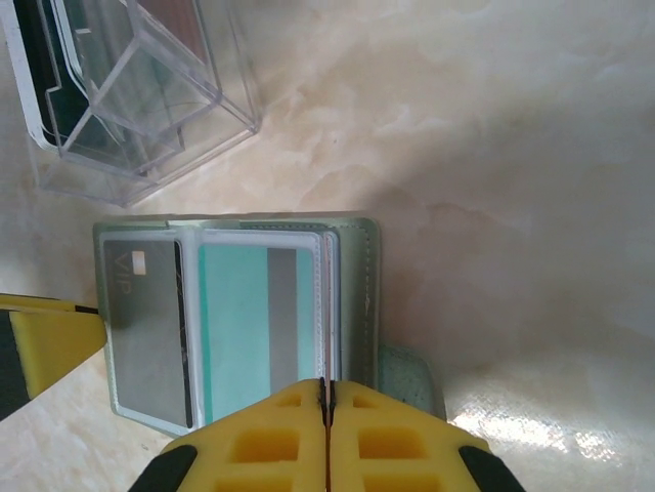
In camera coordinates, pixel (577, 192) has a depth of 10.3 cm.
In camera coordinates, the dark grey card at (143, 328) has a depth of 19.0 cm.
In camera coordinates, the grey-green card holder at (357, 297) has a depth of 13.4 cm.
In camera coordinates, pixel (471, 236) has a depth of 11.8 cm.
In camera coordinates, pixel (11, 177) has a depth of 26.3 cm.
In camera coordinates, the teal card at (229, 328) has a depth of 16.1 cm.
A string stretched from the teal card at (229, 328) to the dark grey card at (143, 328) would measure 5.6 cm.
